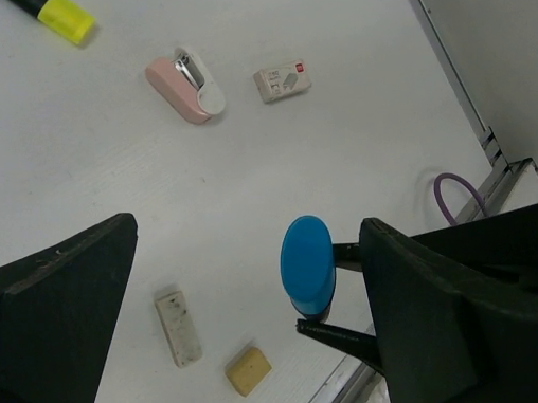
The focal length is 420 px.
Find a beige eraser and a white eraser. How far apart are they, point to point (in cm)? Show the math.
Beige eraser: at (249, 370), depth ≈ 33.5 cm
White eraser: at (282, 80), depth ≈ 39.7 cm
Offset across the image ≈ 25.2 cm
Depth offset = 39.7 - 33.5 = 6.2 cm
Distance = √(offset across the image² + depth offset²) = √(25.2² + 6.2²) = 26.0 cm
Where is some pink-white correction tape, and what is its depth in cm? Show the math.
Pixel: (183, 79)
Edge pixels: (164, 57), (214, 115)
Apparent size = √((214 - 164)² + (115 - 57)²) = 77 px
True size ≈ 6.1 cm
Distance = focal length × true size / apparent size = 420 × 6.1 / 77 = 33.3 cm
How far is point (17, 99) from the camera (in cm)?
28.7
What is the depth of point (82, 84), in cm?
31.3
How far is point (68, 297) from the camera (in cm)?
9.9
